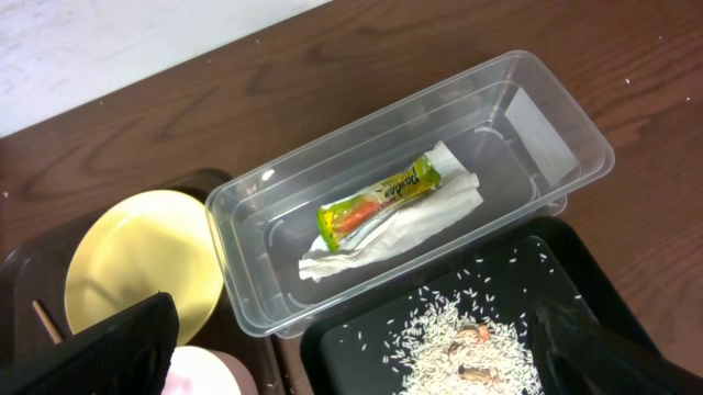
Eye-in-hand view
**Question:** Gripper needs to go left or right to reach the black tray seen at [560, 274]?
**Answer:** right

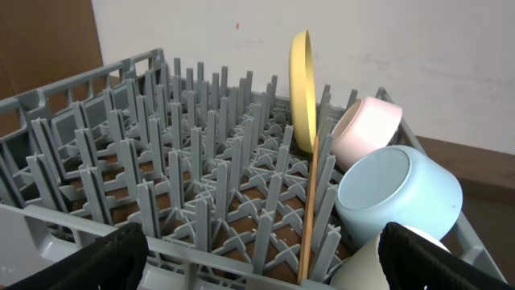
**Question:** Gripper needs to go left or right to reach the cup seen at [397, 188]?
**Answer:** right

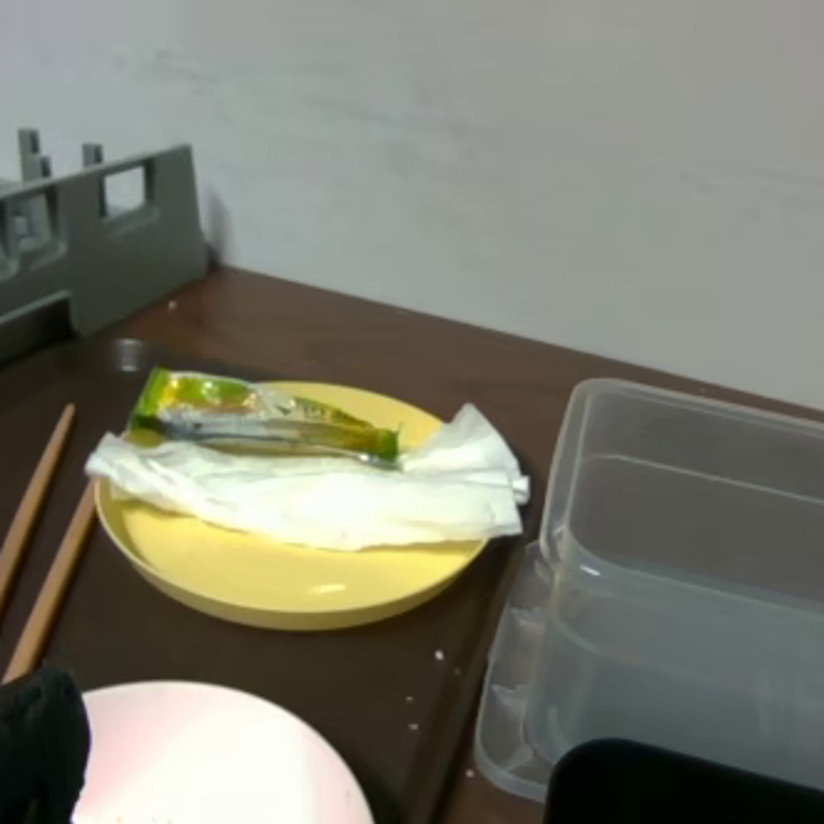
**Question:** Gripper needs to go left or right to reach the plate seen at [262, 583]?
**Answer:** left

